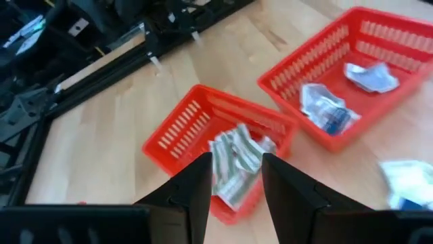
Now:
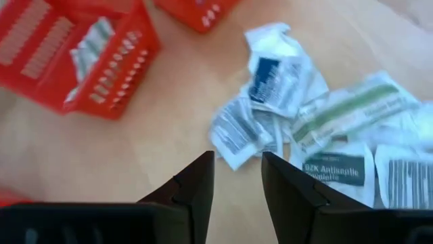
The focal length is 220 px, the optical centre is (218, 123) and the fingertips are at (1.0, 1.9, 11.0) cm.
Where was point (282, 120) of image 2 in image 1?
out of view
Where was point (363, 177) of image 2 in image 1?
out of view
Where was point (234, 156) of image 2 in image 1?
out of view
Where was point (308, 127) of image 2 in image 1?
out of view
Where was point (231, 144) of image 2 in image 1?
out of view
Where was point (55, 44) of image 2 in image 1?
[194, 133]
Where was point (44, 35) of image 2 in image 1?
[190, 126]
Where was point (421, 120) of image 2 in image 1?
out of view
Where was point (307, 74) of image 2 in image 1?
out of view
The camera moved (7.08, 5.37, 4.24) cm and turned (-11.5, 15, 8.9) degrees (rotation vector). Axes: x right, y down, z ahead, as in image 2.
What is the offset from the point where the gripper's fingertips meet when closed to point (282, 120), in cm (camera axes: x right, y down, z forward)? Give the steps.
Match in image 1: out of view, so can't triangulate
Depth ≈ 16.0 cm
Right of the camera = (x - centre x) × depth / focal length = (282 - 218) × 16.0 / 220 = 4.7 cm
Down from the camera = (y - centre y) × depth / focal length = (120 - 123) × 16.0 / 220 = -0.2 cm
From the fingertips = (right, down, depth) - fingertips = (4.7, -0.2, 16.0) - (1.0, 1.9, 11.0) = (3.7, -2.1, 5.0) cm
Between the fingers? no
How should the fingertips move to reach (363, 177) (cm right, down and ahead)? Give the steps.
Match in image 1: out of view, so can't triangulate
Depth ≈ 13.2 cm
Right of the camera = (x - centre x) × depth / focal length = (363 - 218) × 13.2 / 220 = 8.7 cm
Down from the camera = (y - centre y) × depth / focal length = (177 - 123) × 13.2 / 220 = 3.2 cm
From the fingertips = (right, down, depth) - fingertips = (8.7, 3.2, 13.2) - (1.0, 1.9, 11.0) = (7.7, 1.3, 2.2) cm
Between the fingers? no
